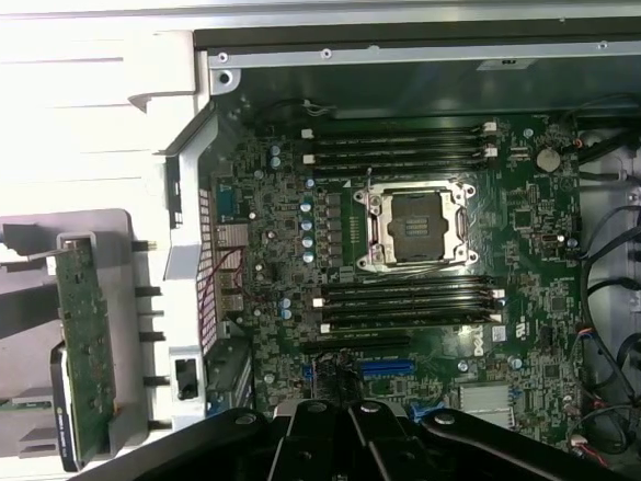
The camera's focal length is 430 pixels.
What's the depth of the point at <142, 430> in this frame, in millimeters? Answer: roughly 372 mm
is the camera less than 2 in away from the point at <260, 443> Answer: no
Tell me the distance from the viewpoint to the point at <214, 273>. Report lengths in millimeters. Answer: roughly 325 mm
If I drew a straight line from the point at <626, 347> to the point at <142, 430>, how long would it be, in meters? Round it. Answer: roughly 0.42 m
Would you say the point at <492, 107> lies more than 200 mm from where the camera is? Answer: yes
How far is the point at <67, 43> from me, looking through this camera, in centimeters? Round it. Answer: roughly 37 cm
